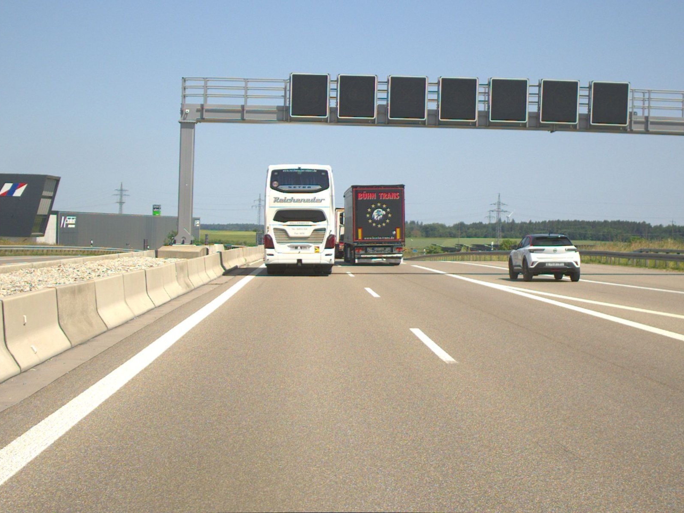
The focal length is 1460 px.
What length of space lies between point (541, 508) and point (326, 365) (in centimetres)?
868

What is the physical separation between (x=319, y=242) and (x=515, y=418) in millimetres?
39138

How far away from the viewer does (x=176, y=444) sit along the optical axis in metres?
10.3

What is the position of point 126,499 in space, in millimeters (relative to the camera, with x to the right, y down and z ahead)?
(-1211, 1359, 8237)

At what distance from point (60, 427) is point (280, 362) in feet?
19.2

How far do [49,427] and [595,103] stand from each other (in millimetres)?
44511

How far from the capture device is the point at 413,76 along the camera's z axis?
5371 centimetres

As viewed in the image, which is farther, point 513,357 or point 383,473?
point 513,357

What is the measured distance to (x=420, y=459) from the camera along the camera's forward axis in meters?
9.76

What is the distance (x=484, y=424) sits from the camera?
1156 cm

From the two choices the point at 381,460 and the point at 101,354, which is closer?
the point at 381,460

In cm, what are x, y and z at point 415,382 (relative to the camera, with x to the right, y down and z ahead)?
(74, 126, 1482)

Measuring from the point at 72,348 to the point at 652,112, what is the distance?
39.5 metres

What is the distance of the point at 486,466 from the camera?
31.5 ft

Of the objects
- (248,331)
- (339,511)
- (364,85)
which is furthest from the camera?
(364,85)

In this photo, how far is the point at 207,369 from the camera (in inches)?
632

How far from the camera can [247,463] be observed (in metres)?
9.64

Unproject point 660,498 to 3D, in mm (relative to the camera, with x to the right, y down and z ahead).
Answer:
(1827, 1377, 8430)

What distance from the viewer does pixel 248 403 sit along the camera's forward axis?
12892 mm

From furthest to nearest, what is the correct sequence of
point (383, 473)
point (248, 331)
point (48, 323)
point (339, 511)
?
point (248, 331)
point (48, 323)
point (383, 473)
point (339, 511)

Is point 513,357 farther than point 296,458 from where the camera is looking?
Yes

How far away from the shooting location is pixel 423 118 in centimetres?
5384

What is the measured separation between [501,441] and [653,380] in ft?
16.1
